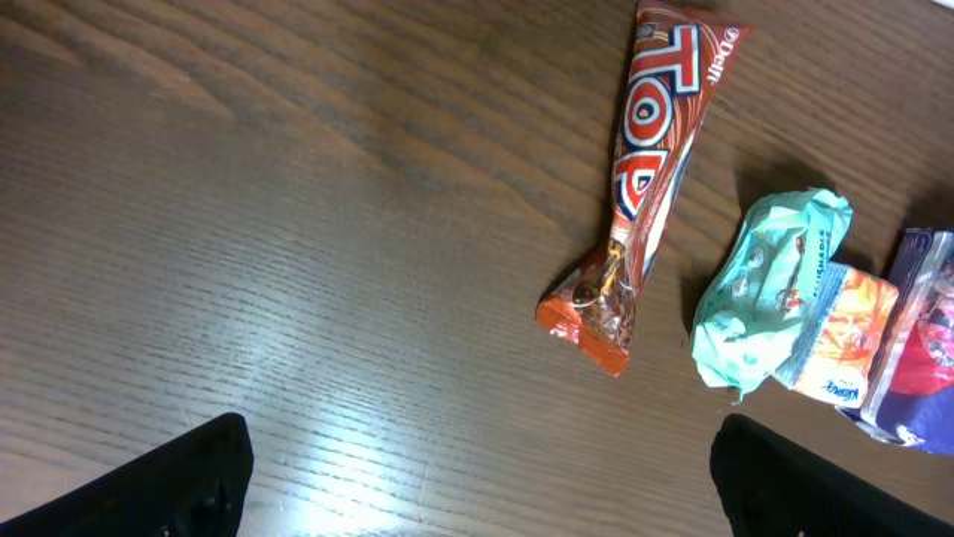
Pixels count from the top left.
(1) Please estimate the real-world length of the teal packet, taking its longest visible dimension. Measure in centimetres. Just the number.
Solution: 10.9
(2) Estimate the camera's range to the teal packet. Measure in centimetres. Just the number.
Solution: 24.2
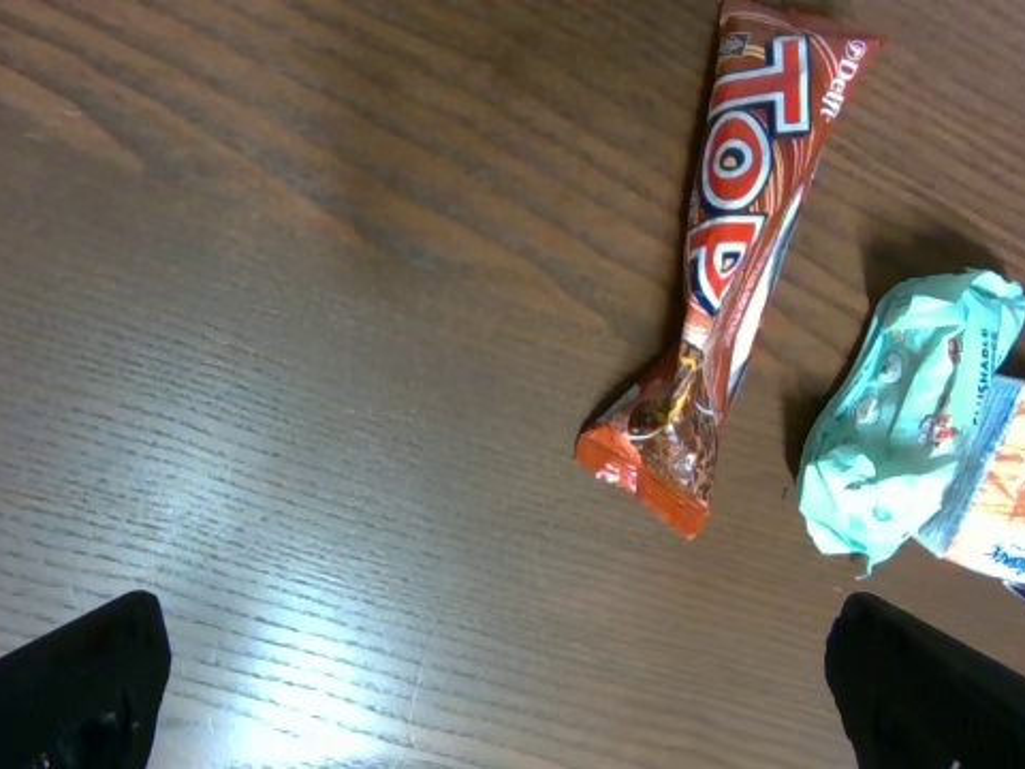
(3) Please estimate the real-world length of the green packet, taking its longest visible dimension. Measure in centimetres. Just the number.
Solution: 10.7
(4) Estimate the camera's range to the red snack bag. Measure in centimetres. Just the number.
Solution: 20.9
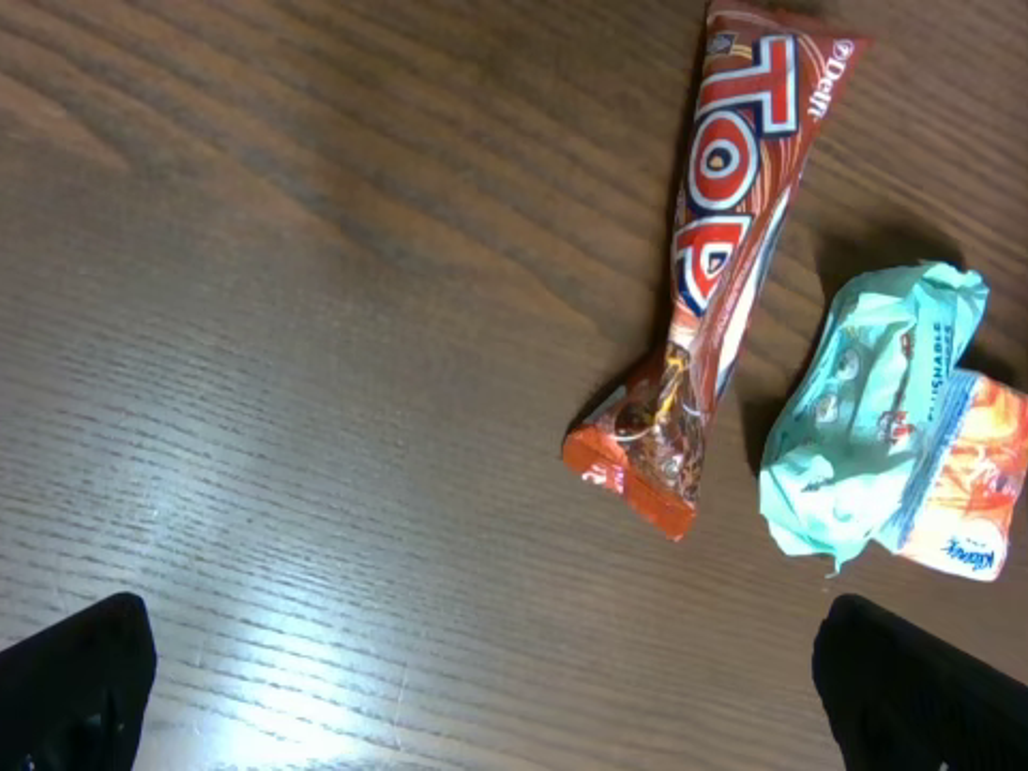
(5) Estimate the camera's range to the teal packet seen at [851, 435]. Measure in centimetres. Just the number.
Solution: 24.5
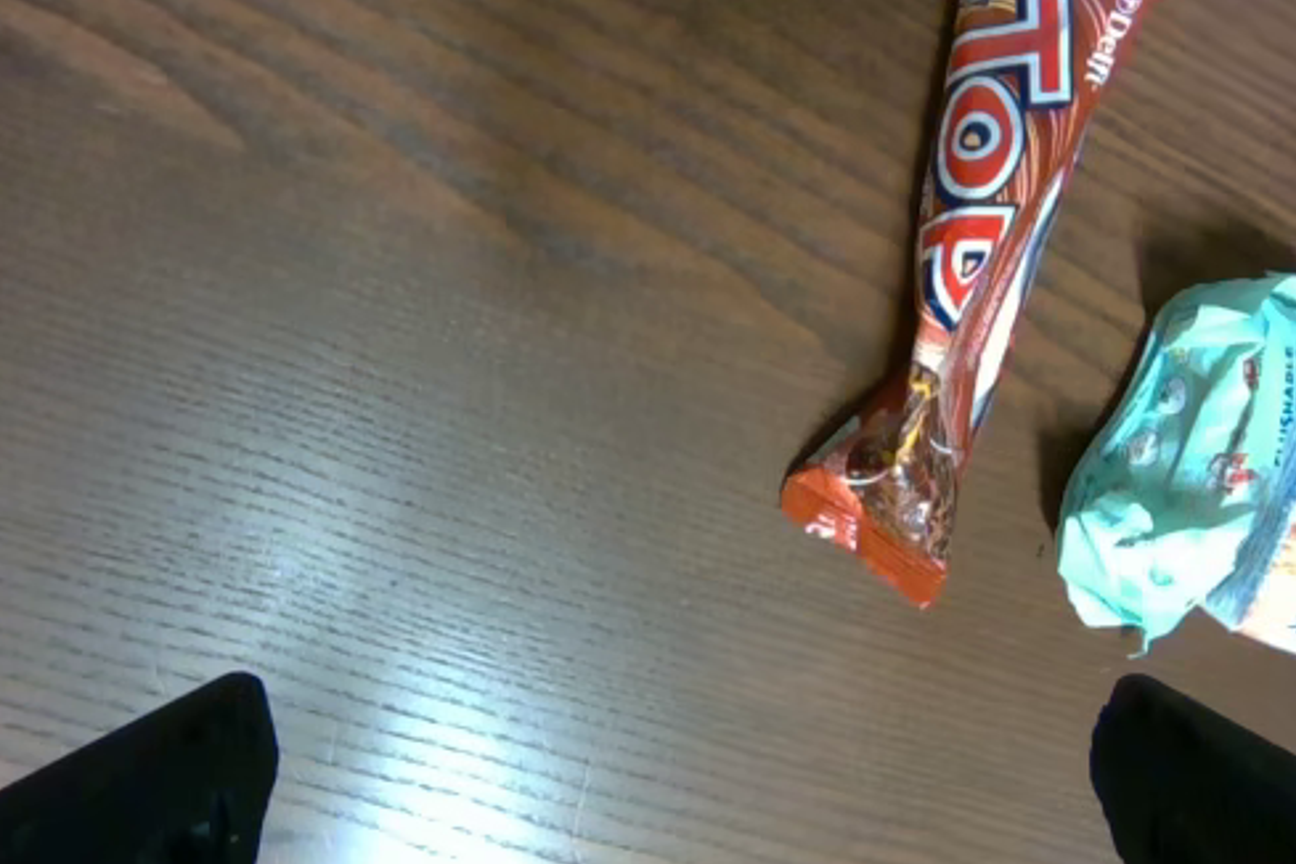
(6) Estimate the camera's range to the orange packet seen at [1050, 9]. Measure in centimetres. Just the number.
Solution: 21.5
